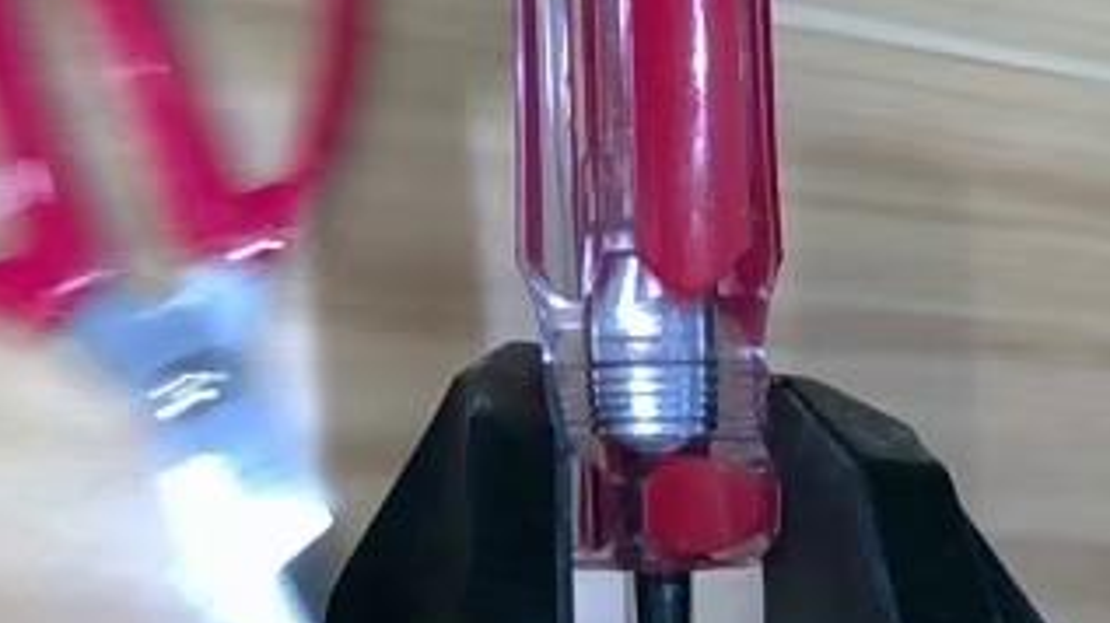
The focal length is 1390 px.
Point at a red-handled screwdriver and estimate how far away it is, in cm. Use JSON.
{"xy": [646, 19], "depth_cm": 11.9}
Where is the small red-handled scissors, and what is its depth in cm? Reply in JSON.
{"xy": [36, 89], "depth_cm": 18.6}
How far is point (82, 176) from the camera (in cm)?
18.7
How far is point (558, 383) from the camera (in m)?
0.119
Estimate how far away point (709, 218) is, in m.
0.117
